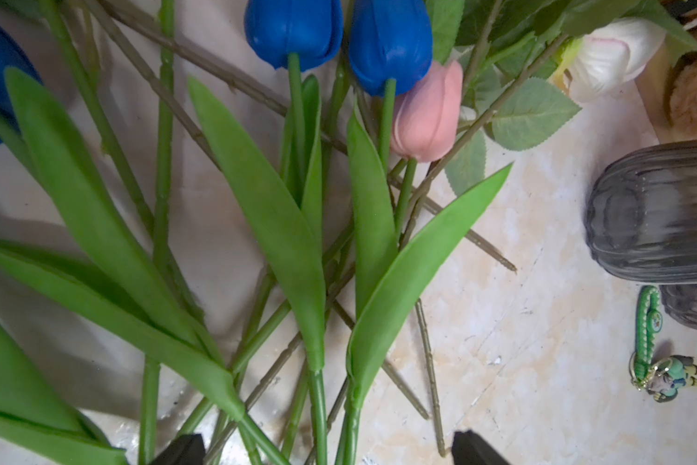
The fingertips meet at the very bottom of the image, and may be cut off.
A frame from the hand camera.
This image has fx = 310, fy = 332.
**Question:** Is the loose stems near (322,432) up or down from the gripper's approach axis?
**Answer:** Down.

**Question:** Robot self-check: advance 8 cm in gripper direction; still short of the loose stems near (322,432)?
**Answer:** Nope.

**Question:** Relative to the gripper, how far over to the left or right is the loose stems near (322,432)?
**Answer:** Left: 0.2 cm.

